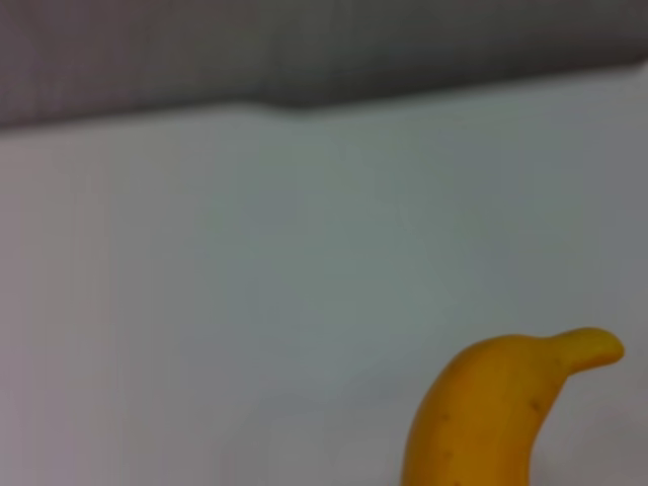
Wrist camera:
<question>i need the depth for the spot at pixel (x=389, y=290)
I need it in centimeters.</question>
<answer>About 27.3 centimeters</answer>
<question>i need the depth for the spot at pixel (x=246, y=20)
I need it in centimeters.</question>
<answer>About 28.6 centimeters</answer>
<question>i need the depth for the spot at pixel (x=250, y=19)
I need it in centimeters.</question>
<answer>About 28.6 centimeters</answer>
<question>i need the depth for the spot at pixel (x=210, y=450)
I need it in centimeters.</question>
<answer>About 23.3 centimeters</answer>
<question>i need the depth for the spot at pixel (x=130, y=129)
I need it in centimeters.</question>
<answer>About 31.3 centimeters</answer>
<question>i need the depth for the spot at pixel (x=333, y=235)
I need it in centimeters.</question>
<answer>About 28.6 centimeters</answer>
